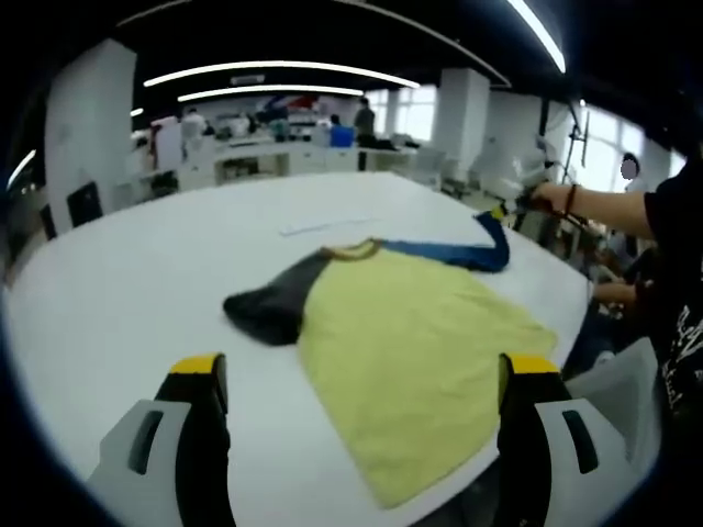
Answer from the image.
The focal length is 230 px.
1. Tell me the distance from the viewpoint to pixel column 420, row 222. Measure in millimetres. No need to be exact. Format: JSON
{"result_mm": 665}
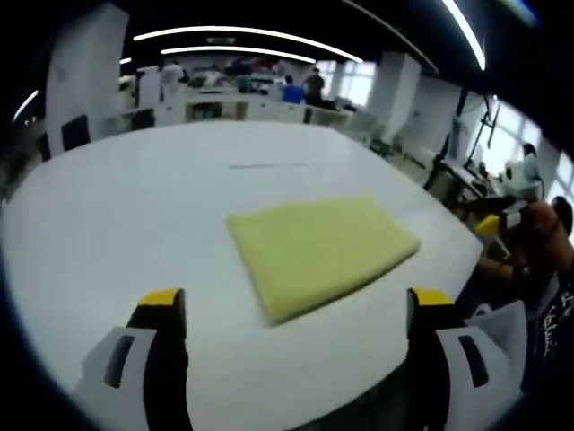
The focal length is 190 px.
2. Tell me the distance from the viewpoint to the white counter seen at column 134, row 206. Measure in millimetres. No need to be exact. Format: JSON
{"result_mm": 313}
